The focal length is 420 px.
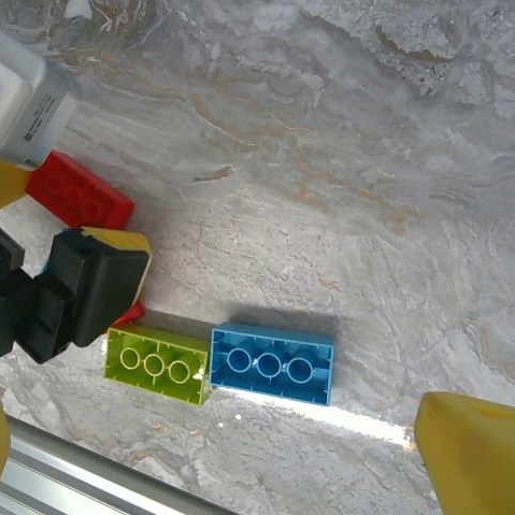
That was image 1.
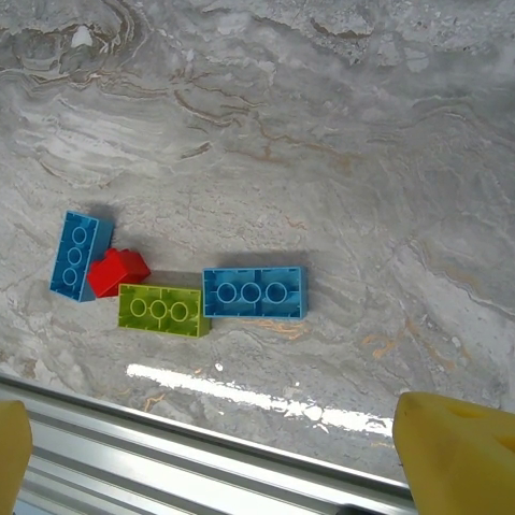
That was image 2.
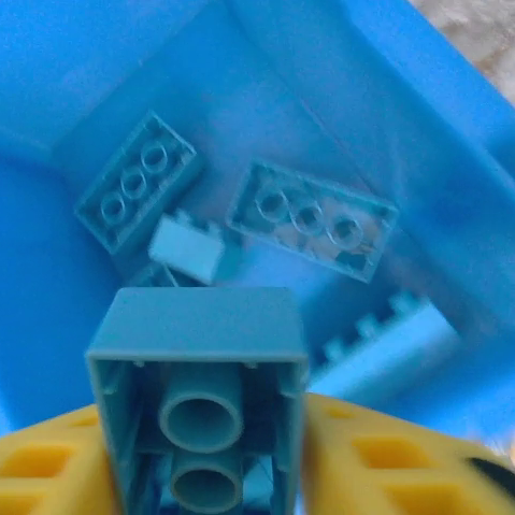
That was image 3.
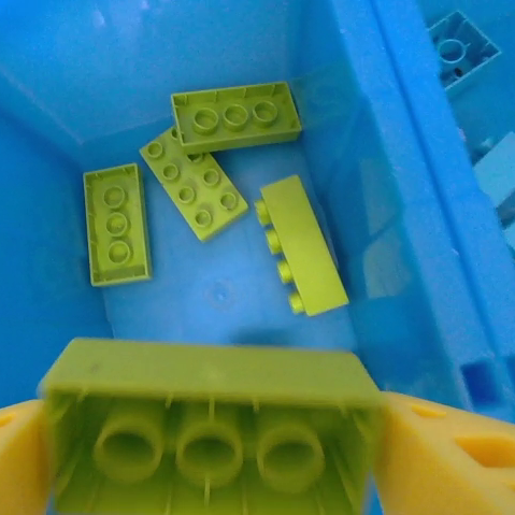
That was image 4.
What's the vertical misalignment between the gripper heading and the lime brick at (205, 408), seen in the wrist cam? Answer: Offset is 1.2 cm up.
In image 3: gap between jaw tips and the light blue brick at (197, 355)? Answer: 3.8 cm away.
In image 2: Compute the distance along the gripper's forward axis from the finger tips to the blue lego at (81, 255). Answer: Roughly 21.4 cm.
